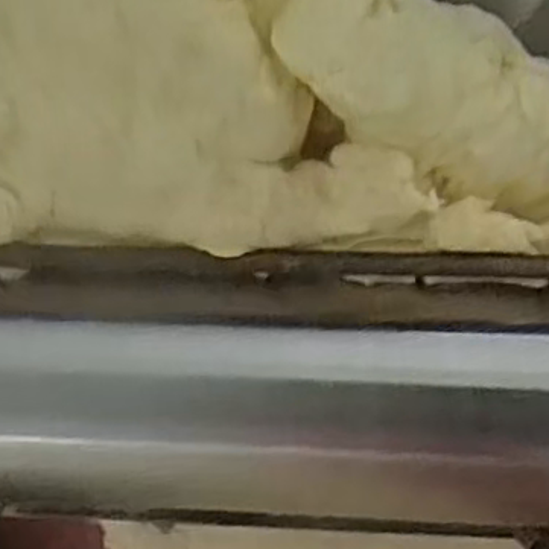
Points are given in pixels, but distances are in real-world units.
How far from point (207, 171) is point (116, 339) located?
11.2 cm

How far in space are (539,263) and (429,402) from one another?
0.086 meters

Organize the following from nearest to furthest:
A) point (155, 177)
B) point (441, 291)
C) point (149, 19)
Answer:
point (149, 19) < point (155, 177) < point (441, 291)

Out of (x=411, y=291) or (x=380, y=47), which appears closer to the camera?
(x=380, y=47)

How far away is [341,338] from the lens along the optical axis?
1.328 ft

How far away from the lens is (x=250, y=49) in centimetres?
29.1

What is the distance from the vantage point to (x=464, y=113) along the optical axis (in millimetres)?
322

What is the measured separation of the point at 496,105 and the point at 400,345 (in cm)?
11.4

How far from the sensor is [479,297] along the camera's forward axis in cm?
37.5

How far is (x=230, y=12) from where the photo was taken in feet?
0.944

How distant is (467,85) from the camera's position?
0.319 metres

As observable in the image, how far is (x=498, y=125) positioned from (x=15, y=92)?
16.2cm

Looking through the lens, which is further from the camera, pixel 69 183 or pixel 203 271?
pixel 203 271

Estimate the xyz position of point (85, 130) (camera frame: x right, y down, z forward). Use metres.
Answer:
(-0.063, -0.049, 0.321)

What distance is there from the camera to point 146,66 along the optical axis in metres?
0.301

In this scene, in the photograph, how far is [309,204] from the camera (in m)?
0.337

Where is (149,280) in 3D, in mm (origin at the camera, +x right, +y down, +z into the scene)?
(-50, 2, 382)

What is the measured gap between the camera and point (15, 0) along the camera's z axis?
1.008ft

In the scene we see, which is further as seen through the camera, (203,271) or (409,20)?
(203,271)

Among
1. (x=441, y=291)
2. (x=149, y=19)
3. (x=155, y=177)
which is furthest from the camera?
(x=441, y=291)

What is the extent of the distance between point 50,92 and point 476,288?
175 millimetres

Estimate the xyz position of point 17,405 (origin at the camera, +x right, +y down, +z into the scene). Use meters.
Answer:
(-0.106, 0.054, 0.396)

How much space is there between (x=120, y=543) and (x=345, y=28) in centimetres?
31.6
